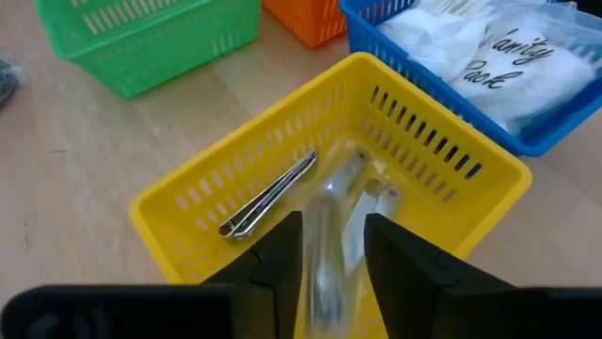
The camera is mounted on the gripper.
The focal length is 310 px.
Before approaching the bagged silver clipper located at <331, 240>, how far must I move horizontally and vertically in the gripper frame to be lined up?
Right: 0.006 meters; down: 0.042 meters

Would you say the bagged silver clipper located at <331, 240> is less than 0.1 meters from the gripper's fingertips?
Yes

